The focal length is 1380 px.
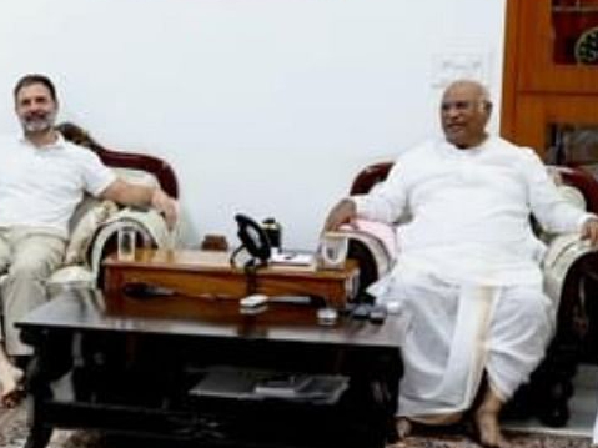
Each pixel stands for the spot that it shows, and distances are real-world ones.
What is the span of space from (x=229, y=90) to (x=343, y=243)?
1378 mm

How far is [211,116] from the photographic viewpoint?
5.77m

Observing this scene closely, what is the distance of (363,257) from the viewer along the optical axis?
4910mm

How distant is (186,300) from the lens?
449 centimetres

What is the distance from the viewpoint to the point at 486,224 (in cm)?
486

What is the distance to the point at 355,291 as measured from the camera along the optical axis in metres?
4.69

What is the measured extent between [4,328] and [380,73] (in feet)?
6.06

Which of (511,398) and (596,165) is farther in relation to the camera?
(596,165)

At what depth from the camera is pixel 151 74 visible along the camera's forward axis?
5.80 meters

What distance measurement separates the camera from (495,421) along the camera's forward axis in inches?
179

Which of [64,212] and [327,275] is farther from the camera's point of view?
[64,212]

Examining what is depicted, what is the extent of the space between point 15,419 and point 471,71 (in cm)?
230

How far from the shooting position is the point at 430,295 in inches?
184

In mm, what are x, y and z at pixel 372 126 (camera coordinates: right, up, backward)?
(296, 394, -5671)

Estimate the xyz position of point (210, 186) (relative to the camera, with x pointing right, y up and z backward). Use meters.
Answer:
(-0.37, 0.16, -5.79)

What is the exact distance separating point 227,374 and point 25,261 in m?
1.03

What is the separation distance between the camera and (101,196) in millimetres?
5447

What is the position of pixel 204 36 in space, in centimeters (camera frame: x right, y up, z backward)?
(-40, 78, -575)

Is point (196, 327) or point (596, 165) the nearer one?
point (196, 327)

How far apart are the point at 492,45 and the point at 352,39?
0.56 m

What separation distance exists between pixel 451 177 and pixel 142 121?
1.48 metres
